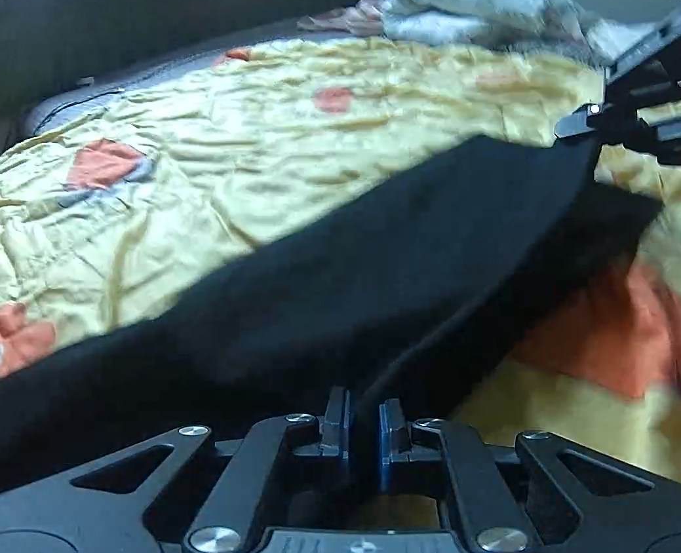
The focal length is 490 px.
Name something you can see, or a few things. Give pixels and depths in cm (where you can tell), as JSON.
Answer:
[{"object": "yellow bedspread", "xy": [250, 139], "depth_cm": 43.8}, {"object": "black pants", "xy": [301, 291]}]

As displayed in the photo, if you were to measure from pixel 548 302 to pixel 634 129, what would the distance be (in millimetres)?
135

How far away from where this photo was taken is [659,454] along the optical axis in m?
0.130

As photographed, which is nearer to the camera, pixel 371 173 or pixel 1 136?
pixel 371 173

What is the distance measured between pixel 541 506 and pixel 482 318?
116 mm

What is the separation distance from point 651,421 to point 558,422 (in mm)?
35

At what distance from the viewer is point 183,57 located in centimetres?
124.6

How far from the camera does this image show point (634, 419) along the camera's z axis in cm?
15.0

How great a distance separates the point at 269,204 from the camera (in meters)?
0.326

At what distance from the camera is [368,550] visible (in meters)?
0.060

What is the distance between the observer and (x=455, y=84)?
507 millimetres

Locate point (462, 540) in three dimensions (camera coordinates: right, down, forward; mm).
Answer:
(17, 38, 61)

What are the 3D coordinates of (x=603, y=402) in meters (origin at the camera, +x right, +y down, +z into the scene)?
(0.099, 0.047, 0.161)

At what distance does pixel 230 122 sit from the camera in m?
0.493

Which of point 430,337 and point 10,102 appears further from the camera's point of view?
point 10,102

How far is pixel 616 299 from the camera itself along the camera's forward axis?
0.203 meters

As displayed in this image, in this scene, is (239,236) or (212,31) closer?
(239,236)

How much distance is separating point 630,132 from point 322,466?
26.3 cm
